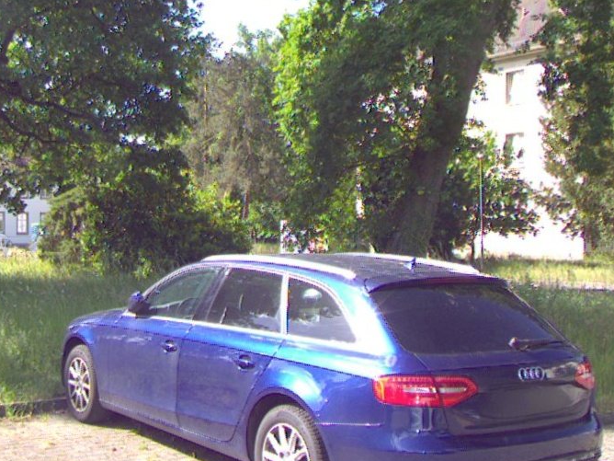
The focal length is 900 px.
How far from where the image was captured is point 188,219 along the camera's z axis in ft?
94.0

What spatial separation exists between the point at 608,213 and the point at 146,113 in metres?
25.4

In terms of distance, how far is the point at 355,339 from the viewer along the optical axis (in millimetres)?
5011

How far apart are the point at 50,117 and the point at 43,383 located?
2129 cm

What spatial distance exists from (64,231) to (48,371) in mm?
24066

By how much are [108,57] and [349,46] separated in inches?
243

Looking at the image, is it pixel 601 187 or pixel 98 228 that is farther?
pixel 601 187

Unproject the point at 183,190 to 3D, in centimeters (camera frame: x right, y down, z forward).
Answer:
(-402, -123, 2912)

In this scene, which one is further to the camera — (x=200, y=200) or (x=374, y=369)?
(x=200, y=200)

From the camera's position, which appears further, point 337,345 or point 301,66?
point 301,66

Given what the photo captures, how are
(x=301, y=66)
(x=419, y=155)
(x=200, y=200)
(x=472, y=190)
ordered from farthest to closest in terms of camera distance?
(x=472, y=190) > (x=200, y=200) > (x=301, y=66) > (x=419, y=155)

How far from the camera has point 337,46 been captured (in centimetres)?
2193

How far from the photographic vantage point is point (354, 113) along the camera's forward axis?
71.0 feet

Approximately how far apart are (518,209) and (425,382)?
4261 centimetres

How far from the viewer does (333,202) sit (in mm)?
28423

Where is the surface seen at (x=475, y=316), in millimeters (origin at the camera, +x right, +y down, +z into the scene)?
(893, 451, 5289)

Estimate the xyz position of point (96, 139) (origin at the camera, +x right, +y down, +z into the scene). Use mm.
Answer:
(-6898, -2875, 29001)

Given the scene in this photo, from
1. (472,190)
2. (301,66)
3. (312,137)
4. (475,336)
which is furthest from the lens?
(472,190)

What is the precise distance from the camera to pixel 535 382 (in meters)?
5.15

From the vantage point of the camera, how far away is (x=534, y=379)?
517 cm

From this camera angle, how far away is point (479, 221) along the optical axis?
48927 mm

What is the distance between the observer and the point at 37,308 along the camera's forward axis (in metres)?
11.1

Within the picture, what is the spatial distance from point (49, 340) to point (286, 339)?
198 inches
